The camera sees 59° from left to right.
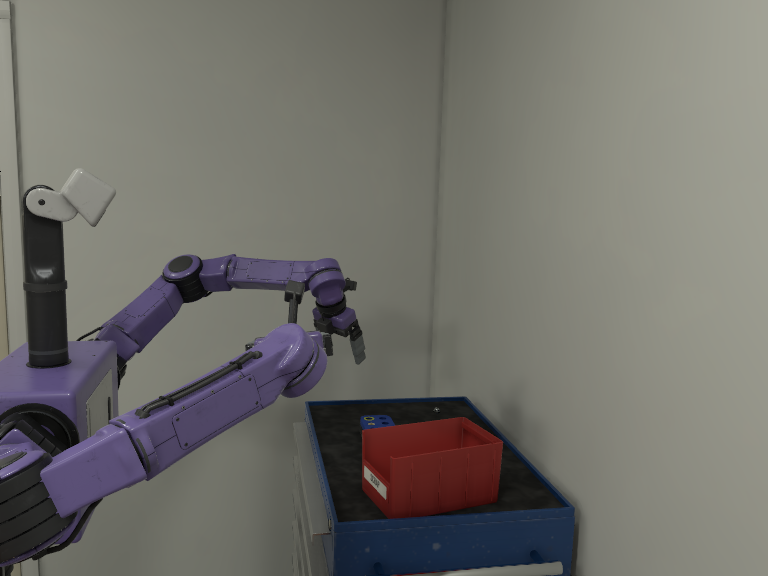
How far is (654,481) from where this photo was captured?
1073 millimetres

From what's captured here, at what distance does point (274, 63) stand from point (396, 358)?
1.055 m

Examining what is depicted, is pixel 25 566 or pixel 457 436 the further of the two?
pixel 25 566

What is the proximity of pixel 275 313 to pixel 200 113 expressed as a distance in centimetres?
68.0

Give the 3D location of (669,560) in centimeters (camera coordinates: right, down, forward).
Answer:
(43.4, 41.4, 103.4)

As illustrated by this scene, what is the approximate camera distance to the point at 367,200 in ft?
7.436

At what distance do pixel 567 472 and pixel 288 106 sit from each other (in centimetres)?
141.5

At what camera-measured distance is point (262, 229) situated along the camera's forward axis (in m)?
2.216

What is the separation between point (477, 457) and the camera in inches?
50.46

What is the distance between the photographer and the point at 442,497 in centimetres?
126.5

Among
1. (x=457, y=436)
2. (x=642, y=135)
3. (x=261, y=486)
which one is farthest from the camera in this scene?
(x=261, y=486)

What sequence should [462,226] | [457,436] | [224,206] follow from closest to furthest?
[457,436], [462,226], [224,206]

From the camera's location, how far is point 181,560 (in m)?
2.343

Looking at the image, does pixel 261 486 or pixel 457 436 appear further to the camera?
pixel 261 486

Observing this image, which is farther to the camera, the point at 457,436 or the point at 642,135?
the point at 457,436

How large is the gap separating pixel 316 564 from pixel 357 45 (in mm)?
1573

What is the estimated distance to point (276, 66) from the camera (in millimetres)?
2144

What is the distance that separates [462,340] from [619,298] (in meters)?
0.898

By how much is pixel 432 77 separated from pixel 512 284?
3.003 ft

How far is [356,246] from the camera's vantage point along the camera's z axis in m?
2.284

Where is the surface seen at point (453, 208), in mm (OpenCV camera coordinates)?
(218, -250, 2138)

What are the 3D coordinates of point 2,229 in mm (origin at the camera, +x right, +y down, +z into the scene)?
(-1160, -178, 2069)

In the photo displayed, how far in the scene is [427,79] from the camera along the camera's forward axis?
224.1 cm
